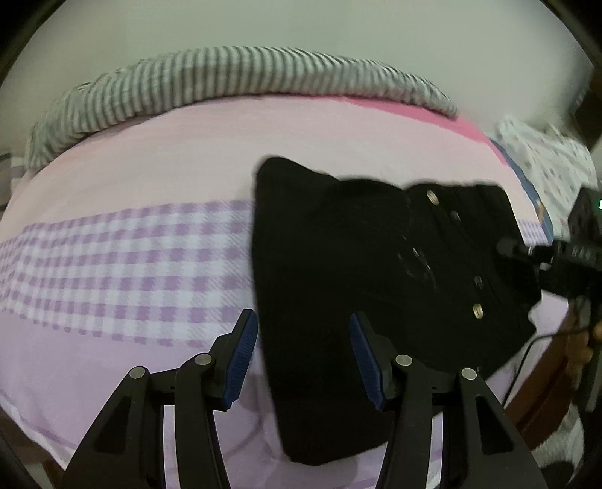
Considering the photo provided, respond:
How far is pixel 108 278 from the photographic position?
6.31 inches

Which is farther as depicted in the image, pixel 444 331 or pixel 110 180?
pixel 110 180

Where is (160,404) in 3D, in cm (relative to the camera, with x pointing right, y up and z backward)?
(-5.3, -5.6, -6.2)

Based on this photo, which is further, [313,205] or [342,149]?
[342,149]

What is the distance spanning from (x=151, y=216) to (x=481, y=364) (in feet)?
1.107

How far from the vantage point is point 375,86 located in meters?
0.361

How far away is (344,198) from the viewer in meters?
0.186

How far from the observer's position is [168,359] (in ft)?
0.463

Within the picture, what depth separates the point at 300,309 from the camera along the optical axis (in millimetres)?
146

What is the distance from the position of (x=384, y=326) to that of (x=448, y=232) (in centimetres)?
11.9

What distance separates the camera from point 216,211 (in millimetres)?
208

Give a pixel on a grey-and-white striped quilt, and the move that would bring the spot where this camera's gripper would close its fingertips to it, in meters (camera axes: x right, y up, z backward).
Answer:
(225, 78), offset (-0.120, 0.313, -0.144)

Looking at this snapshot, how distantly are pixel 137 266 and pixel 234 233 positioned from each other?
97mm

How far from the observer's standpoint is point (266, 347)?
0.136 m

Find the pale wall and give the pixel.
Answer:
[414,30]

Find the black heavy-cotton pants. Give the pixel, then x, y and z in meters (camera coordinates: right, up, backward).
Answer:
(376,286), at (0.053, -0.022, -0.159)

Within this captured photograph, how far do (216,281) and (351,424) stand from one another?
0.474ft

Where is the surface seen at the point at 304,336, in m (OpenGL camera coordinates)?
(0.002, -0.051, -0.137)

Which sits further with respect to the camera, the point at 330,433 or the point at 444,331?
the point at 444,331

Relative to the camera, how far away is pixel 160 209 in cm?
20.2
